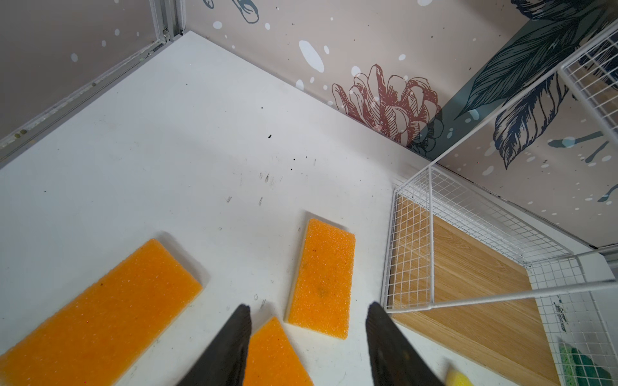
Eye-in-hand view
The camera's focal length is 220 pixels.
Cam-frame TCP up/down to face the orange foam sponge at pixel (x=84, y=346): Down
hand lateral shift for the orange foam sponge at pixel (x=84, y=346): Left: 0.168 m
TCP to the orange foam sponge at pixel (x=84, y=346) along tool axis: 0.037 m
